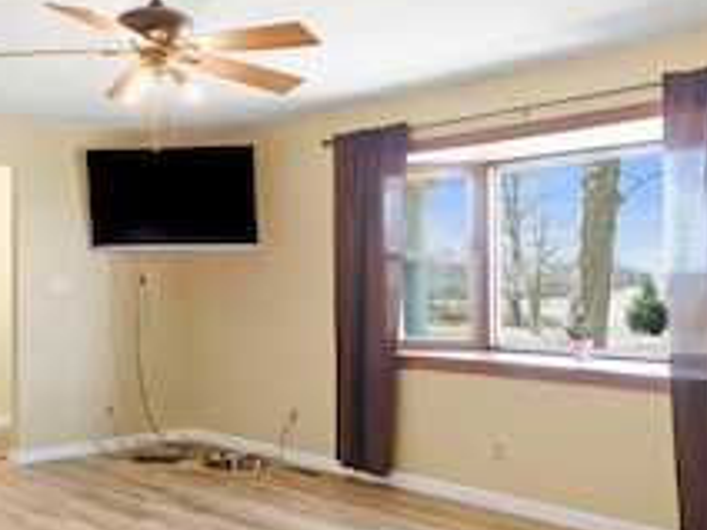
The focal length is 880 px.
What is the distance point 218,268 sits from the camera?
23.1ft

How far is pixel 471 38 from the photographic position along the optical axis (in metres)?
4.24

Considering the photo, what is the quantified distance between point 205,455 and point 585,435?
9.92ft

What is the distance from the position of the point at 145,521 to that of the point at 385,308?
1944 millimetres

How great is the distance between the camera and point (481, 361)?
17.2ft

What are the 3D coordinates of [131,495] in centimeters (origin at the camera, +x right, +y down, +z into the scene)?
(-138, 142, 530)

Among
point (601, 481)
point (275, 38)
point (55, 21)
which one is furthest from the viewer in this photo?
point (601, 481)

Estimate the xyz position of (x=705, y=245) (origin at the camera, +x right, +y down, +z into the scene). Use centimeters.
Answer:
(159, -9, 414)

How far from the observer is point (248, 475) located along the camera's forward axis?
19.3ft

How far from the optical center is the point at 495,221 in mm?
5602

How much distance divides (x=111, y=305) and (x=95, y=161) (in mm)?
1152

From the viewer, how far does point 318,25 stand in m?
3.94

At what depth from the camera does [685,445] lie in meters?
4.18

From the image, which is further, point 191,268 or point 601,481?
point 191,268

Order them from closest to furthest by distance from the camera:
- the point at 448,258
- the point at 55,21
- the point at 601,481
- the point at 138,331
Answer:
1. the point at 55,21
2. the point at 601,481
3. the point at 448,258
4. the point at 138,331

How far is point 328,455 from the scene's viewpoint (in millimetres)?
6099

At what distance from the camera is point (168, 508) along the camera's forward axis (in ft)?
16.4

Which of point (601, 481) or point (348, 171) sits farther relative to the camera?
point (348, 171)

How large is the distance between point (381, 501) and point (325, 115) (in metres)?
2.62

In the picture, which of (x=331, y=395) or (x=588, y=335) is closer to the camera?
(x=588, y=335)

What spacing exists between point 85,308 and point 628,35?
171 inches

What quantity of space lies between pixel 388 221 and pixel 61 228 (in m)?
2.57

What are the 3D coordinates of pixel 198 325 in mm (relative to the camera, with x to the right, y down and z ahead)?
(-1308, 504, 7222)
